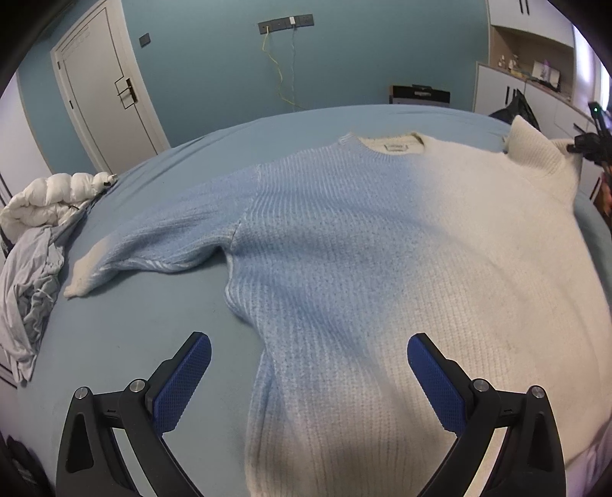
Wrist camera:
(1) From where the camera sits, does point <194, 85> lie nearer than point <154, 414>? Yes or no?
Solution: No.
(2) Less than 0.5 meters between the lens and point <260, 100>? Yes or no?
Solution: No.
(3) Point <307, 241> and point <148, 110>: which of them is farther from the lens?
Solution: point <148, 110>
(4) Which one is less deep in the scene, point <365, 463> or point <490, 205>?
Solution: point <365, 463>
